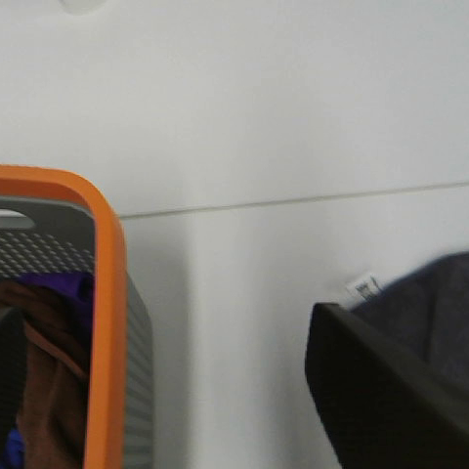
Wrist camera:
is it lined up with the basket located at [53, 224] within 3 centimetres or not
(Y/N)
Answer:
N
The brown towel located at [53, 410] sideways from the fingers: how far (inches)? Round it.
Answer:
3 inches to the left
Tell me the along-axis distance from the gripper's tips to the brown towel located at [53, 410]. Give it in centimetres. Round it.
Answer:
approximately 14 centimetres
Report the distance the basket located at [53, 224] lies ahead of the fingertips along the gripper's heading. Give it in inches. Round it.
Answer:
approximately 7 inches
